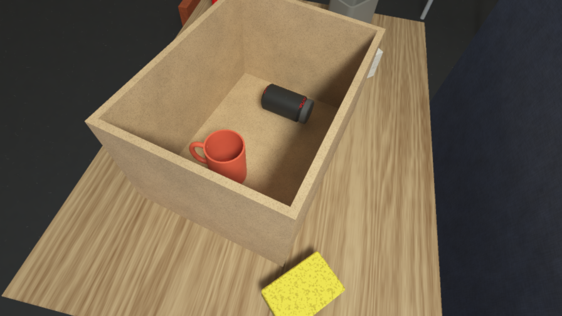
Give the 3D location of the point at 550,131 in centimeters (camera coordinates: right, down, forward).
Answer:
(50.6, -4.9, 57.2)

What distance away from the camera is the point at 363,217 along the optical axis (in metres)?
0.582

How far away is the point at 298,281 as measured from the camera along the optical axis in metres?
0.479

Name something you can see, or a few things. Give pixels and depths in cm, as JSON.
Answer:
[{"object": "sponge", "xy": [303, 288], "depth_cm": 47.4}, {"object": "jar", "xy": [286, 103], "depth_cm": 65.3}, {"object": "mug", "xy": [223, 151], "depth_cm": 60.5}]

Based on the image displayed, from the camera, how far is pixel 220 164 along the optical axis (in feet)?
1.698

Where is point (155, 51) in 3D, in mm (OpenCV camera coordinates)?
(-710, -604, 1720)

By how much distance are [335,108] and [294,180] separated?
0.223m

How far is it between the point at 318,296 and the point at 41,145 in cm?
143.9

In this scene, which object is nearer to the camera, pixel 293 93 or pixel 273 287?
pixel 273 287

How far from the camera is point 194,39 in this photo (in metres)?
0.524

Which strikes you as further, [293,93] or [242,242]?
[293,93]

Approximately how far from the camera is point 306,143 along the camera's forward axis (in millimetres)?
664

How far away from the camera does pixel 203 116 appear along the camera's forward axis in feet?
2.174

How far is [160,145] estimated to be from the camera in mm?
554

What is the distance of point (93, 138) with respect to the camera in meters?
1.378

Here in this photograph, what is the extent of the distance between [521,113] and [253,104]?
0.591m

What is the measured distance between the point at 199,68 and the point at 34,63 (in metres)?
1.588

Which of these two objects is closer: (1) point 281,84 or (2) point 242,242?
(2) point 242,242
